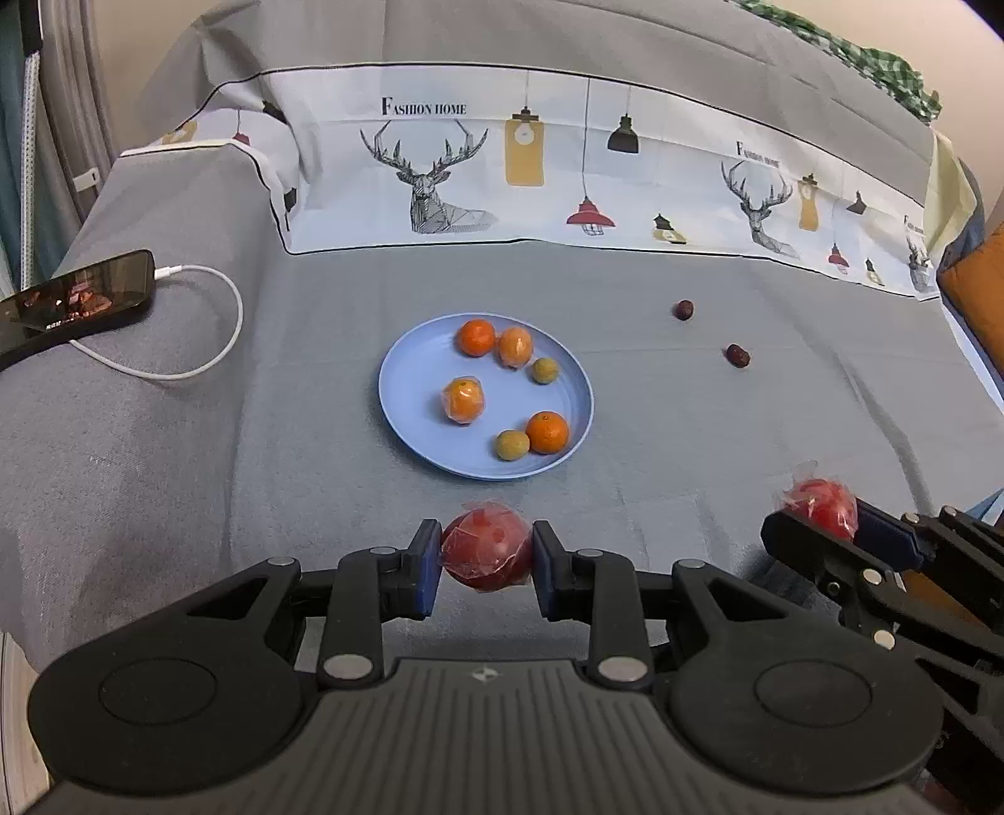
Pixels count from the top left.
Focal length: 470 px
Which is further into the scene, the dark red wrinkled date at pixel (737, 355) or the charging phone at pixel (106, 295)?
dark red wrinkled date
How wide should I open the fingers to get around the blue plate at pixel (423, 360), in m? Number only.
0.203
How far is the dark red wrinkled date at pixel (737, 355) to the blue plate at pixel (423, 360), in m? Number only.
0.386
